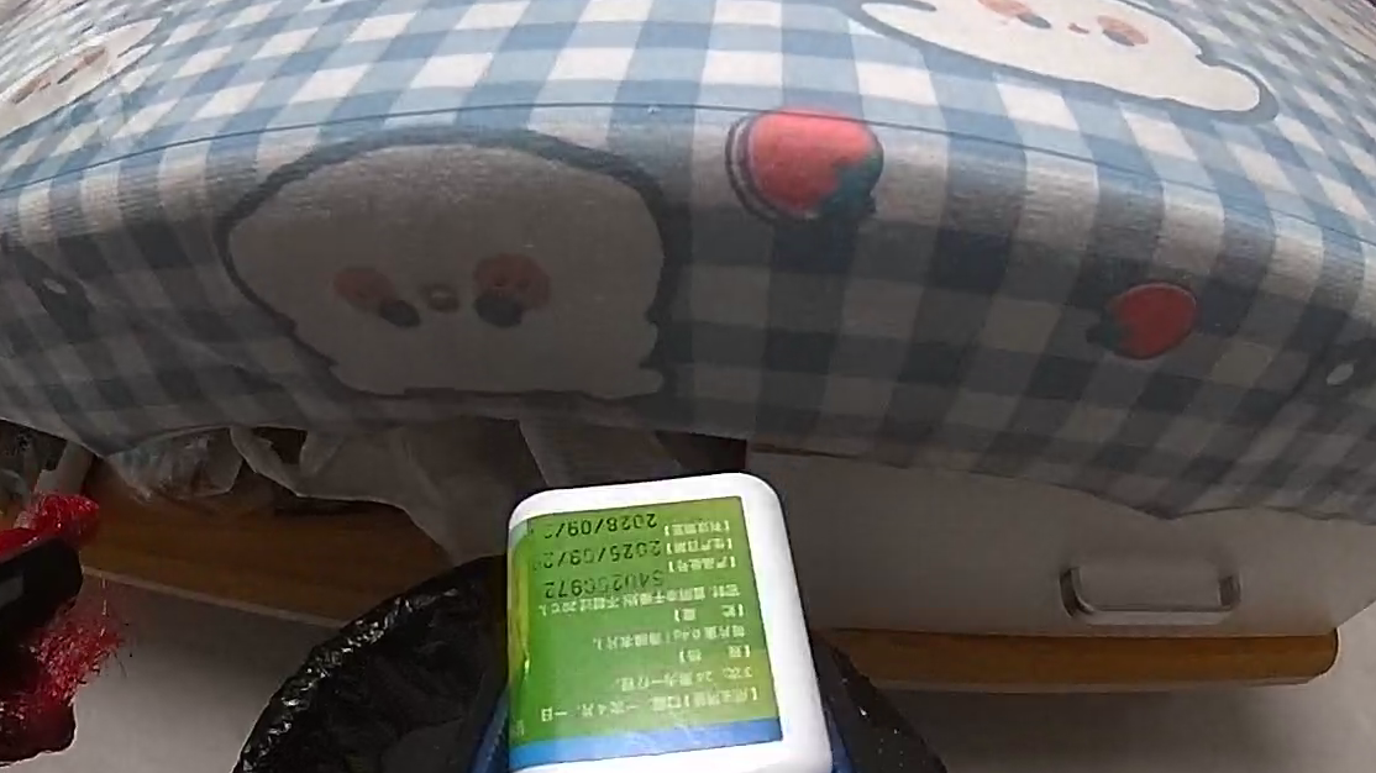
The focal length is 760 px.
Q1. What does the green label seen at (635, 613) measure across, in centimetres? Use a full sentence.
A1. A gripper closing on the green label seen at (635, 613) needs an opening of about 3.2 centimetres.

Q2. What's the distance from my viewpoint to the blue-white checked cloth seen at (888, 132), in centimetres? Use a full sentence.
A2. From the viewpoint of this photo, the blue-white checked cloth seen at (888, 132) is 12.1 centimetres away.

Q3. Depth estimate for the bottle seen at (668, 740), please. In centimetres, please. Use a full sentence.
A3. From where the picture was taken, the bottle seen at (668, 740) is about 8.6 centimetres away.

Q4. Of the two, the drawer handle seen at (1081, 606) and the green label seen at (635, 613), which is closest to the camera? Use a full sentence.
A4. Depth-wise, of the drawer handle seen at (1081, 606) and the green label seen at (635, 613), the nearer is the green label.

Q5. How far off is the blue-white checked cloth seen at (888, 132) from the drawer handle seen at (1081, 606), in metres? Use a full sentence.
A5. The 3D distance between the drawer handle seen at (1081, 606) and the blue-white checked cloth seen at (888, 132) comes to 0.258 metres.

